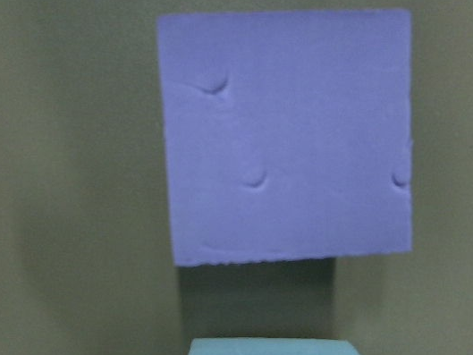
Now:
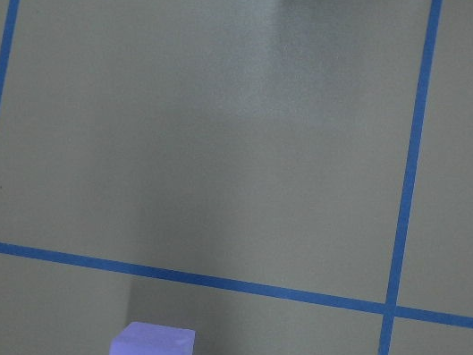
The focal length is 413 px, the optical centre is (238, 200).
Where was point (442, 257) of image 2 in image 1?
out of view
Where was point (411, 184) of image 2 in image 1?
out of view
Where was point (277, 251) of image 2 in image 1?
out of view
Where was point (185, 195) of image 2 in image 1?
out of view
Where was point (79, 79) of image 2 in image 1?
out of view
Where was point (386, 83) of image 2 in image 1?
out of view
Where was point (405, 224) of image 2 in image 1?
out of view
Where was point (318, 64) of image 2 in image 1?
out of view
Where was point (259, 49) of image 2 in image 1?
out of view
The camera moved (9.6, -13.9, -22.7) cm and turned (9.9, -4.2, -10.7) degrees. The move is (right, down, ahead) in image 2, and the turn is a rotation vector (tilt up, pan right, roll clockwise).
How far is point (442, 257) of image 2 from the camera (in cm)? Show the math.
In image 1: out of view, so can't triangulate
Depth ~ 38.5 cm
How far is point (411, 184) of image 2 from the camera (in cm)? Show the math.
In image 1: out of view, so can't triangulate
Depth ~ 38.8 cm
